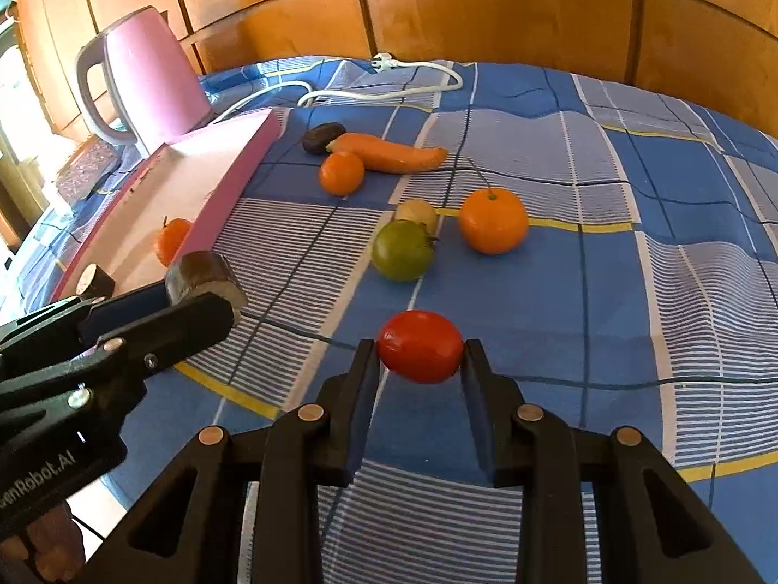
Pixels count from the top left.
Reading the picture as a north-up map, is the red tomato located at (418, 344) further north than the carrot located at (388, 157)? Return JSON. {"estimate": "no"}
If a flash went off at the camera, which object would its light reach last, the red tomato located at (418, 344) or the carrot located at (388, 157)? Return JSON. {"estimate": "the carrot"}
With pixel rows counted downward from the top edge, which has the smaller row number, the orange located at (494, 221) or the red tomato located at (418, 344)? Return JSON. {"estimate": "the orange"}
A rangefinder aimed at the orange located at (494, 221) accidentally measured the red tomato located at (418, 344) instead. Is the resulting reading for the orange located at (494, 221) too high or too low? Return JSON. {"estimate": "too low"}
